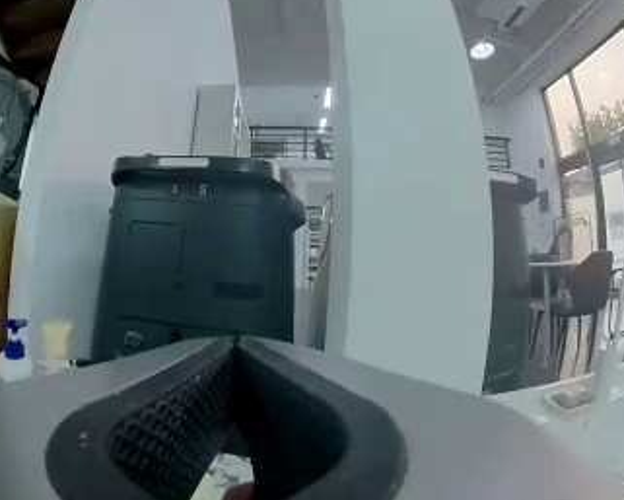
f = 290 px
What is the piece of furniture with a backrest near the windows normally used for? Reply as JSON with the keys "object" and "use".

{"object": "chair", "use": "sitting"}

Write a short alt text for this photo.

A wide-angle view over a robot gripper in a bright, white-walled indoor space.

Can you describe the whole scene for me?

A dark gripper fills the bottom of the view, with large dark bins standing beyond it next to white walls. A bottle with a blue pump top is at the left, and a table with dark chairs sits near tall windows at the right. A railing and ceiling lights can be seen in the background.

Calculate the distance from the bin seen at <193, 253> to the blue-capped bottle seen at <12, 349>.

About 17.9 inches apart.

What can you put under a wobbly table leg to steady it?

A folded piece of cardboard

